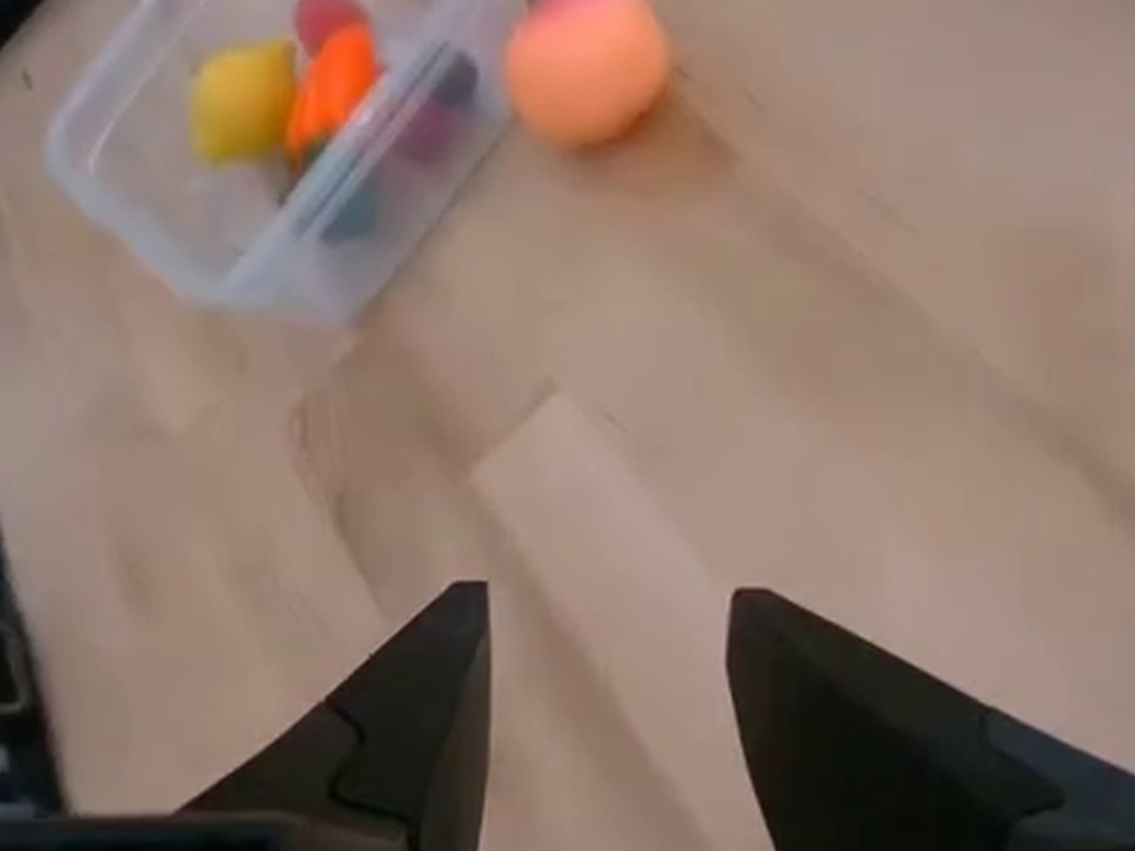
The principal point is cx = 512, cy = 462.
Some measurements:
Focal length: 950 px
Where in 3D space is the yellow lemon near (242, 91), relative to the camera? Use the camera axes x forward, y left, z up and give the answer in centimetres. 38.6, 11.0, 15.5
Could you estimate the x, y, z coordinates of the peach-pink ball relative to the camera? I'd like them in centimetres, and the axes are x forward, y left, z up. 29.7, -2.6, 13.2
